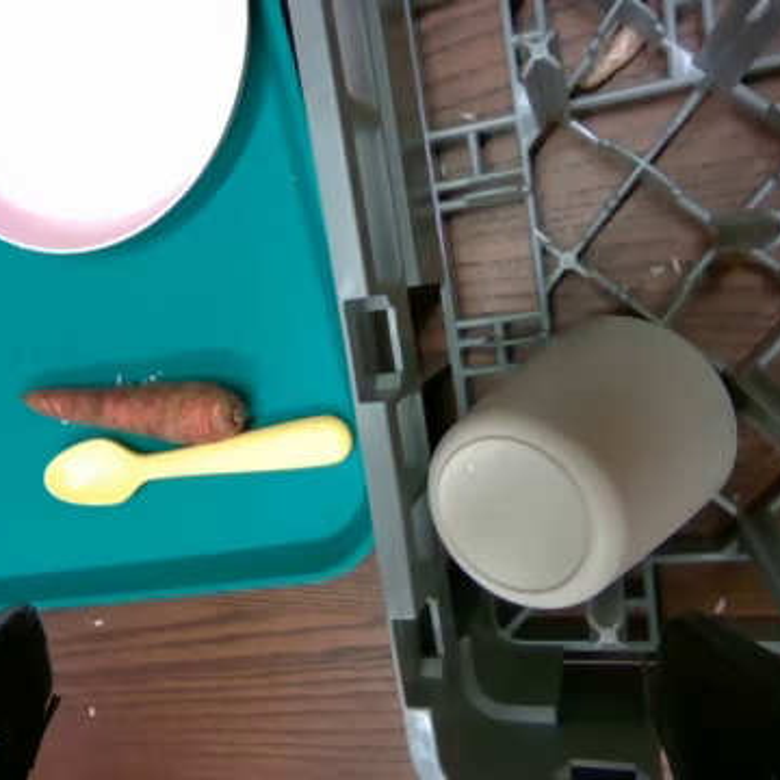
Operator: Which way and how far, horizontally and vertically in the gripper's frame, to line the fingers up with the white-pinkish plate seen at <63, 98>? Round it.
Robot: 13 centimeters to the left; 6 centimeters up
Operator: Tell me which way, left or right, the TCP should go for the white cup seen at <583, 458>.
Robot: right
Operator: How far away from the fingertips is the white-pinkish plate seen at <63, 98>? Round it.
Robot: about 31 centimeters
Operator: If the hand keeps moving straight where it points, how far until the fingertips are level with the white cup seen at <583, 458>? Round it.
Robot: about 7 centimeters
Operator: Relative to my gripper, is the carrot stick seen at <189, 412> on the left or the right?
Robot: left
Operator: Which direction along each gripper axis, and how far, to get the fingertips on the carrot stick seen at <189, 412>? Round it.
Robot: 7 centimeters to the left; 7 centimeters down; 20 centimeters forward
